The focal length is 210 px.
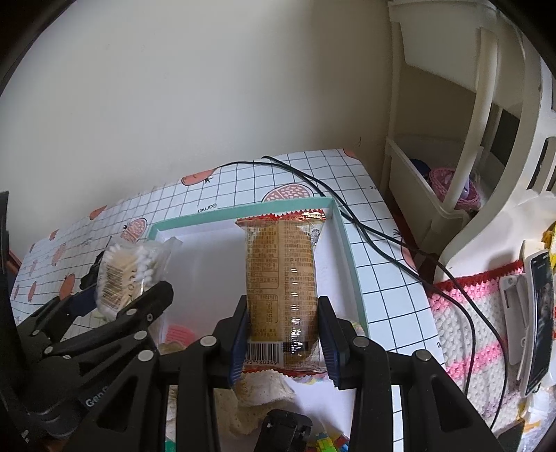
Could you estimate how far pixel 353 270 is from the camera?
0.569ft

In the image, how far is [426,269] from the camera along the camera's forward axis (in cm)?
19.4

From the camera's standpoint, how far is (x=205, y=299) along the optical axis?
20.2 centimetres

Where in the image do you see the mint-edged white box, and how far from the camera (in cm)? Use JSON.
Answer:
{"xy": [342, 250], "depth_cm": 20.3}

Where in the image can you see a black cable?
(383, 235)

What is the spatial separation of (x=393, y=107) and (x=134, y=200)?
51.6 centimetres

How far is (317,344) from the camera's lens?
0.325 ft

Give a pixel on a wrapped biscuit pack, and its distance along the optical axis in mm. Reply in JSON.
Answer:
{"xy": [281, 278], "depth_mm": 109}

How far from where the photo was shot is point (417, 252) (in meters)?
0.18

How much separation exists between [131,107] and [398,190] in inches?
20.85

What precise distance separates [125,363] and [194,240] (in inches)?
7.86

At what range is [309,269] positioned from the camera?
0.369 ft

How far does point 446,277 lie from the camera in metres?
0.16

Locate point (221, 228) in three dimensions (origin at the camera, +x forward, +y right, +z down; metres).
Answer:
(0.251, -0.073, -0.019)

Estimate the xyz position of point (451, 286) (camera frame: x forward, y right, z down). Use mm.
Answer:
(161, 168, 41)

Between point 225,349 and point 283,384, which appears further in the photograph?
point 283,384

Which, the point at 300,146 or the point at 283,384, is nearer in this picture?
the point at 283,384

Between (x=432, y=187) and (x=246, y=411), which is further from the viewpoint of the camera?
(x=432, y=187)

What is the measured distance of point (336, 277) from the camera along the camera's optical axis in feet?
0.65

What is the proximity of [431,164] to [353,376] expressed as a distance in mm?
469
